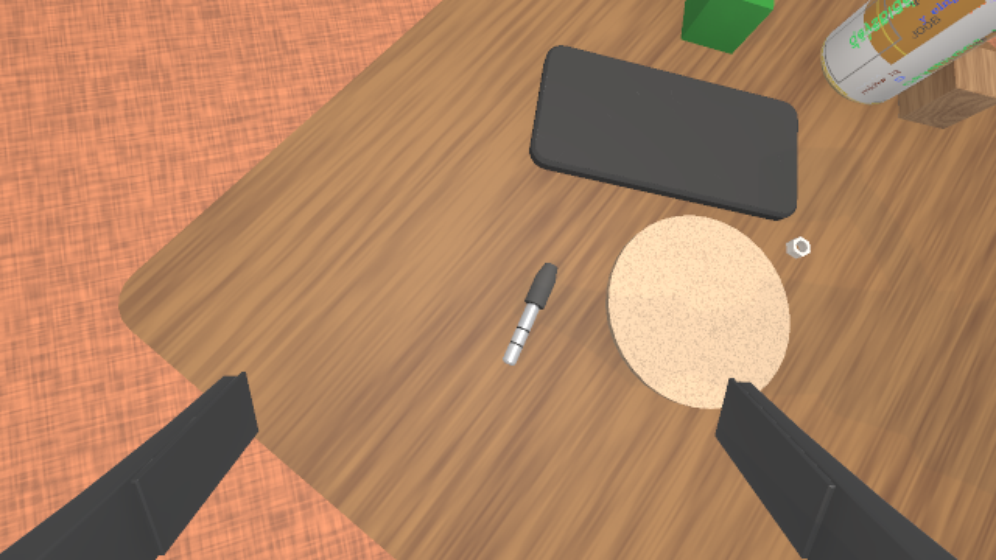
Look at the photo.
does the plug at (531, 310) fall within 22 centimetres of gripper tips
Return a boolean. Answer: True
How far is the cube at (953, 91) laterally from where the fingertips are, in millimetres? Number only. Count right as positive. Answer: +254
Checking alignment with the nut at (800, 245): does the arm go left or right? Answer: right
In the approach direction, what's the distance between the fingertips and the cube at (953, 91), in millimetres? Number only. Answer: 172
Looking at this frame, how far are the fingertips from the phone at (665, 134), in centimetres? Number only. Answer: 19.0
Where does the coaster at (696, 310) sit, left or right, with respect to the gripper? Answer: right
